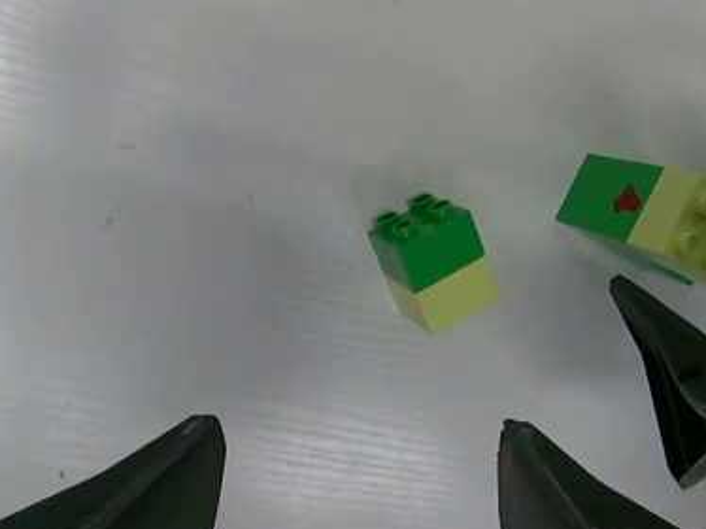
Is the dark green brick at (597, 204) down or up from the lime brick at (467, 290) as it appears in the image?
up
Tell me: left or right, which way does the dark green brick at (597, 204) have to move in this photo to be in line with the gripper?
left
With the dark green brick at (597, 204) as the goal, is the required motion of the lime brick at (467, 290) to the left or to the right in the image?
right
To reach the dark green brick at (597, 204), which way would the dark green lego at (425, 242) need to slide across the image, right or left?
right
